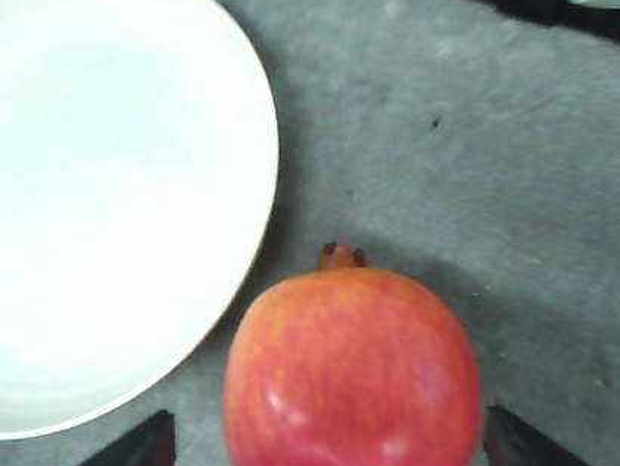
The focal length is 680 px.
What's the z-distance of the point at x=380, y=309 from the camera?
180 millimeters
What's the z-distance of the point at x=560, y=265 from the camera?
238 millimeters
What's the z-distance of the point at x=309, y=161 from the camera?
277 millimeters
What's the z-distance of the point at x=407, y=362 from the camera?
173 millimeters
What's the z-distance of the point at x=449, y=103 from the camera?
268 millimeters
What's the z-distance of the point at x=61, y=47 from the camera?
320 millimeters
